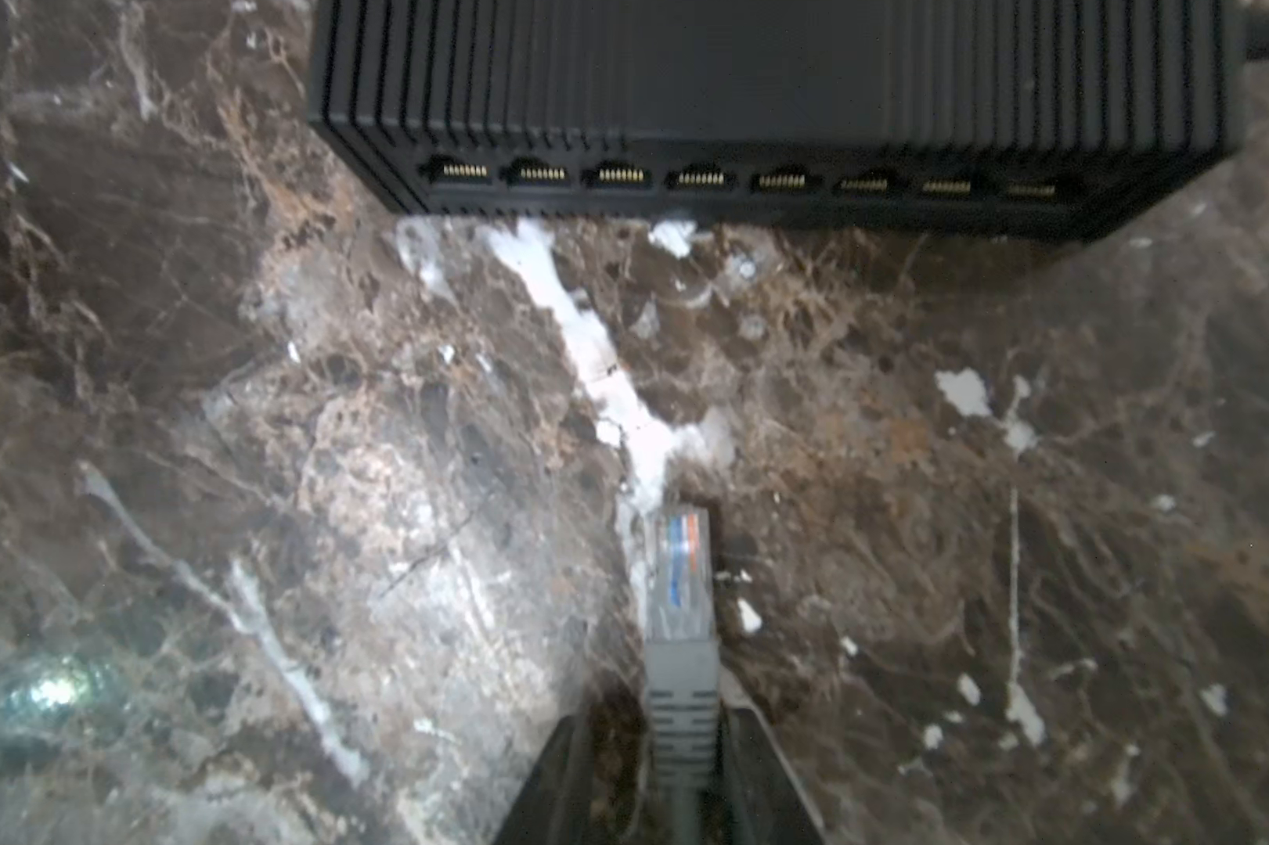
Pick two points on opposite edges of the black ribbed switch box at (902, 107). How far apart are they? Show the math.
Actual size ≈ 13.7 cm
Endpoints: (308, 107), (1238, 107)
Apparent size = 1238 - 308 = 930 px
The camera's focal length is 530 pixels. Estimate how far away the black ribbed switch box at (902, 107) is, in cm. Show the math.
Depth = focal length × actual size / apparent size = 530 × 13.7 / 930 = 7.8 cm
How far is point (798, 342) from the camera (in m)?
0.103
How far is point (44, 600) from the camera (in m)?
0.106
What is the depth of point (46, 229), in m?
0.112
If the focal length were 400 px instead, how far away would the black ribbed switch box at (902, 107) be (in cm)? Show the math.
Depth = focal length × actual size / apparent size = 400 × 13.7 / 930 = 5.9 cm
